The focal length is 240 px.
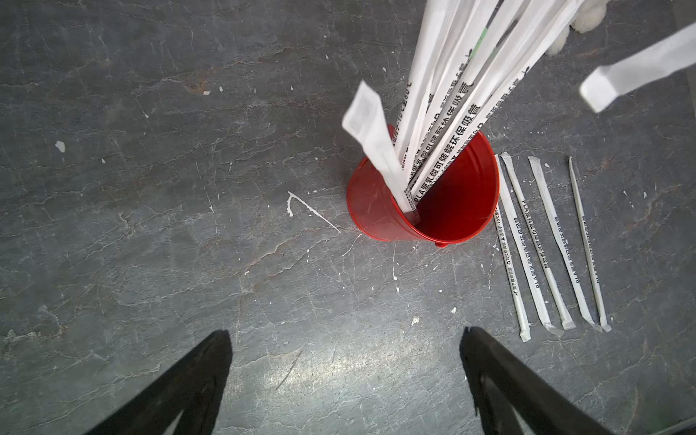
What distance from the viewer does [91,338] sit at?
0.21m

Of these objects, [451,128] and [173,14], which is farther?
[173,14]

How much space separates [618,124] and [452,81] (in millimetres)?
486

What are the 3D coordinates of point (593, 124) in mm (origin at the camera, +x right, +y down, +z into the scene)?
(393, -124, 389)

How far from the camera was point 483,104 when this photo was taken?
13.5 centimetres

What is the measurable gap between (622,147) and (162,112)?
0.65m

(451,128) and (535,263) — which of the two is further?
(535,263)

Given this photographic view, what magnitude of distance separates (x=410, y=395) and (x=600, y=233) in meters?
0.36

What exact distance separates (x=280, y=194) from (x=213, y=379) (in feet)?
0.61

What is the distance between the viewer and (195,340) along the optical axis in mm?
225

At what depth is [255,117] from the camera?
0.857ft

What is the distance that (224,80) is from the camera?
0.26 m

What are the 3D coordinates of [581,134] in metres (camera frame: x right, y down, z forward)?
(0.366, -0.107, 0.380)

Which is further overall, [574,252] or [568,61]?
[568,61]

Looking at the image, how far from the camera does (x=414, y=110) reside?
14.0 cm

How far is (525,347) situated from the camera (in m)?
0.31

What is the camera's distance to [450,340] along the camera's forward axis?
0.29 m
